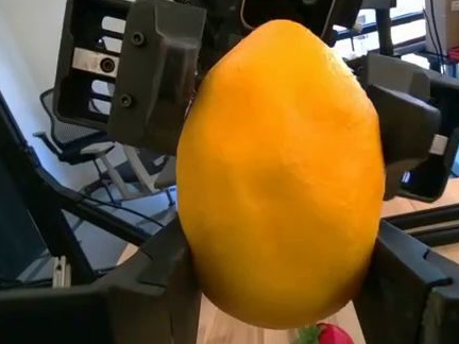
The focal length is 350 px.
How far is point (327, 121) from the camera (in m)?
0.068
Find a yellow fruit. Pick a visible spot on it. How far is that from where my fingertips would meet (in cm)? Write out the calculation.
Where the fingertips would meet: pixel (283, 221), depth ~ 10.9 cm
Yellow fruit: pixel (282, 174), depth ~ 6.6 cm
Forward = object depth - fingertip depth = 6.6 - 10.9 = -4.3 cm
Right of the fingertips ~ -0.4 cm
Down from the fingertips ~ -1.6 cm
Straight-line distance = sqrt(forward**2 + right**2 + down**2) = sqrt((-4.3)**2 + (-0.4)**2 + (-1.6)**2) = 4.6 cm
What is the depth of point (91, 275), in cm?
59.4
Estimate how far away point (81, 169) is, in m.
3.204
